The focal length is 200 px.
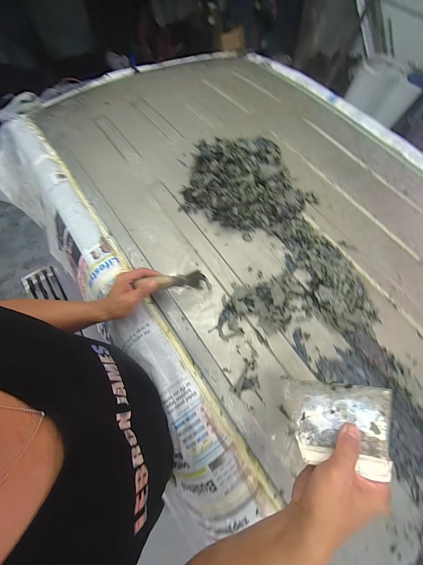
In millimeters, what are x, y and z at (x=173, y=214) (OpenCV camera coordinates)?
(-100, -177, 537)

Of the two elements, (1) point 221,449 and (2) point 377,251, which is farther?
(2) point 377,251

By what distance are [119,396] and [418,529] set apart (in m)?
0.538

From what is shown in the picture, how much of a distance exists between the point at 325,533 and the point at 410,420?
329 millimetres

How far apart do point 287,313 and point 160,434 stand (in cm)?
39.8

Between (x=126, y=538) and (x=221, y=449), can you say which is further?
(x=221, y=449)

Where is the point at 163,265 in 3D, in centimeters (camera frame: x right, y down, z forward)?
(-11.7, -4.2, 50.3)

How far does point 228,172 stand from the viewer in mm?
523

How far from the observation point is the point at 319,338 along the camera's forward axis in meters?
0.440

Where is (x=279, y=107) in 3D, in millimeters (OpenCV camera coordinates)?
(253, -649, 764)

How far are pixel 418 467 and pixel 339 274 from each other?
37.6 cm

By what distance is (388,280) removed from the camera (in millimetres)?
498

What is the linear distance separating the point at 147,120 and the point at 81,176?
316 millimetres

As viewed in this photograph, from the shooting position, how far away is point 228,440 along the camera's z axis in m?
0.382

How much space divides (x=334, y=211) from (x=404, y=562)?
2.290ft

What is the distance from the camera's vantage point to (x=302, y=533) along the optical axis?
0.216 m

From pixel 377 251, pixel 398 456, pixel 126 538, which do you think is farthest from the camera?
pixel 377 251

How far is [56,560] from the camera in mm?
270

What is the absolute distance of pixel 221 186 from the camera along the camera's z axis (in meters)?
0.540

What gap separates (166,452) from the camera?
45.2cm

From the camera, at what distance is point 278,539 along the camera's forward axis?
22.8 centimetres

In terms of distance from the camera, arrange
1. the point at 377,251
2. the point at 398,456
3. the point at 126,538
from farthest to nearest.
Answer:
1. the point at 377,251
2. the point at 398,456
3. the point at 126,538

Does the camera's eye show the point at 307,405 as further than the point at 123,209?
No
